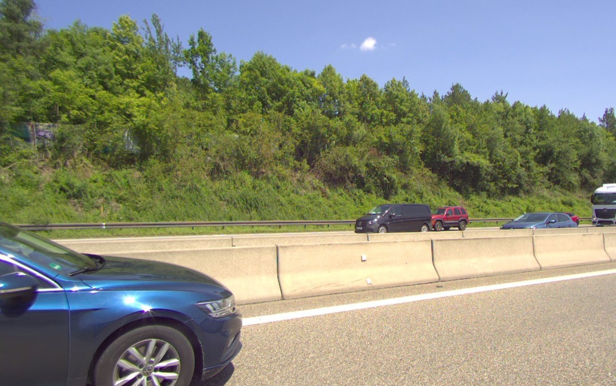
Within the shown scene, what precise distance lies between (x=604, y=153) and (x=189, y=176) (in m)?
70.1

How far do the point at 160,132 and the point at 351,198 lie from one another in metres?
18.6

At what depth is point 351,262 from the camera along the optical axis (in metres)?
7.21

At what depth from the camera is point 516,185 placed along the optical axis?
180ft

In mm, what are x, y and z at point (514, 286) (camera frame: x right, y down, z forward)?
(3874, 1679, 7305)

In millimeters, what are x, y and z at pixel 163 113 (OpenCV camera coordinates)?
(-11151, -5900, 31543)

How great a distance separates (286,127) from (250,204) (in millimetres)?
11557

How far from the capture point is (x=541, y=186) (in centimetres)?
6058

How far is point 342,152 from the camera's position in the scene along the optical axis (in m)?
40.2

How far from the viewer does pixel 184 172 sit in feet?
106

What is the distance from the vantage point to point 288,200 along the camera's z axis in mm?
35359

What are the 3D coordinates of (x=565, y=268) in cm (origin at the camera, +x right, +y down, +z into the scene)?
(624, 176, 940)

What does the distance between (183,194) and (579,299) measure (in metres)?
29.0

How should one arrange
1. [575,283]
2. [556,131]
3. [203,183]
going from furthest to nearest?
[556,131] → [203,183] → [575,283]

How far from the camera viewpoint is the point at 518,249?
9619 mm

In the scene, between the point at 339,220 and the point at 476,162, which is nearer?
the point at 339,220

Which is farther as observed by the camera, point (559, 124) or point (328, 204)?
point (559, 124)

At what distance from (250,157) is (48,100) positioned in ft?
54.3

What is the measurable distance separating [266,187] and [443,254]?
29.3 meters

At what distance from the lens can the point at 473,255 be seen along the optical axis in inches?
345

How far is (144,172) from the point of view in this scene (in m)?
32.2

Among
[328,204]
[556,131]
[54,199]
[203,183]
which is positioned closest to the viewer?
[54,199]

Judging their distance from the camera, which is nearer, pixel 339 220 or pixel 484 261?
pixel 484 261
